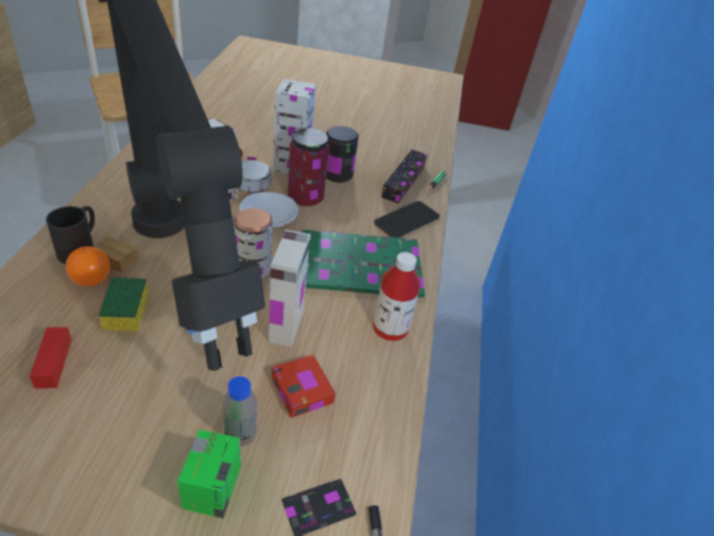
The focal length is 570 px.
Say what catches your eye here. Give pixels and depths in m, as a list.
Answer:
- block (51, 357): 0.820 m
- jar (307, 166): 1.162 m
- box (303, 385): 0.848 m

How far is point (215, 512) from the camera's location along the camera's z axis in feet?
2.306

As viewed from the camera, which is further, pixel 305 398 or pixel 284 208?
pixel 284 208

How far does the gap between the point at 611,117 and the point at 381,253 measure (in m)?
0.591

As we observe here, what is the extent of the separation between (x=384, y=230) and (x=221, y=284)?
549 millimetres

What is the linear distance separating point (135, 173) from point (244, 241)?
24.4cm

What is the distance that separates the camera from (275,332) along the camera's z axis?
3.008 feet

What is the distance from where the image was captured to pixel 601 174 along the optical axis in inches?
48.47

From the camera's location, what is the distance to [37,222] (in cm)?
240.6

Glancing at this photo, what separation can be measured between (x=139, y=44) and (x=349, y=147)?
576mm

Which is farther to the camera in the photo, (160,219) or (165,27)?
(160,219)

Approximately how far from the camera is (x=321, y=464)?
2.578 ft

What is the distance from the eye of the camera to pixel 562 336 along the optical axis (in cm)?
125.6

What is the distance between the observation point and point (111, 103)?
91.51 inches

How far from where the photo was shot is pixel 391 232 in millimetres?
1188

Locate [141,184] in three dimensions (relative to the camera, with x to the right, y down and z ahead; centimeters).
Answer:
(-39.1, -15.1, 101.8)

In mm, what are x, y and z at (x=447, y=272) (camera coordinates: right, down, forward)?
(392, 21, 2488)

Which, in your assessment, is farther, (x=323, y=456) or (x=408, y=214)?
(x=408, y=214)
